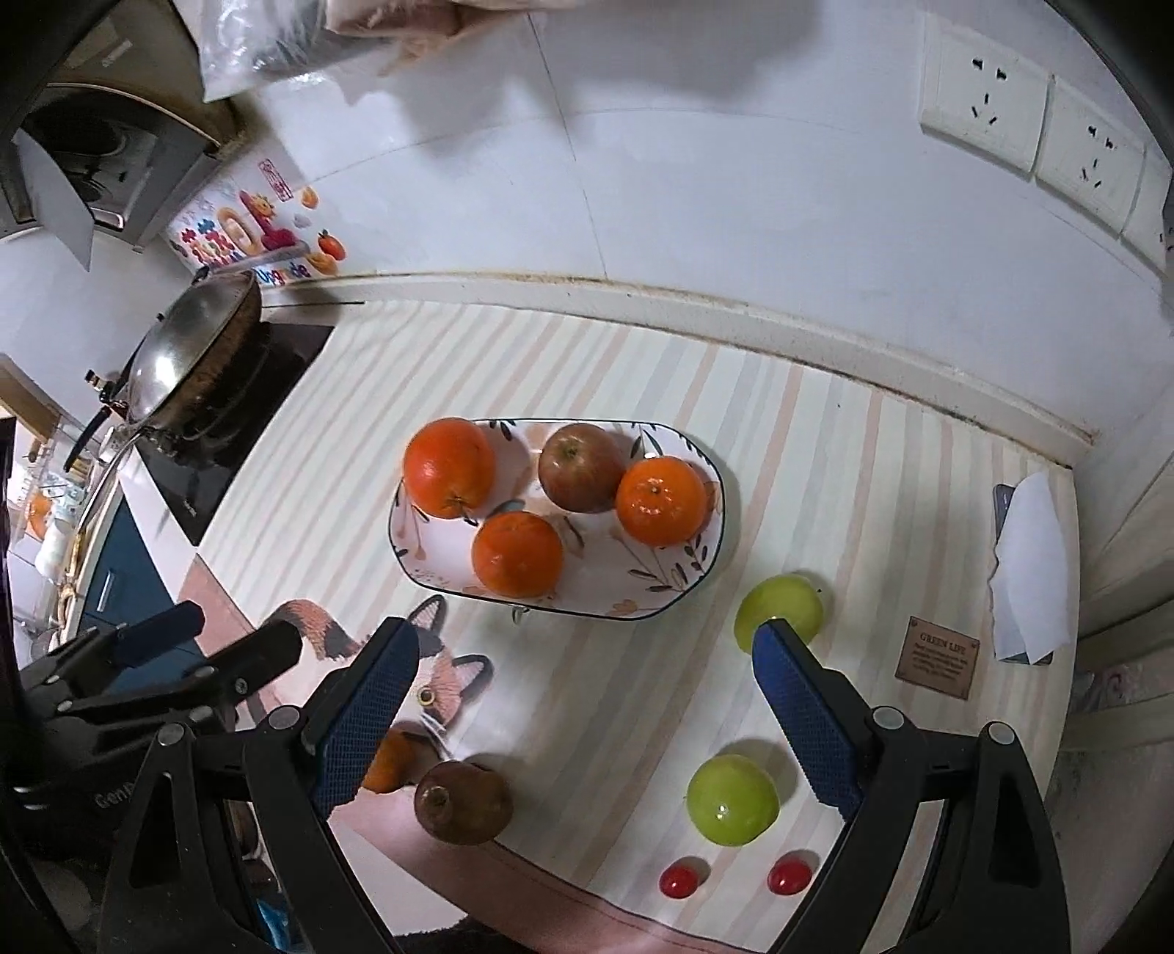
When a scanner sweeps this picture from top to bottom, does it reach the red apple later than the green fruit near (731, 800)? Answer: no
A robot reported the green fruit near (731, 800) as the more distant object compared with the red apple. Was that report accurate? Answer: no
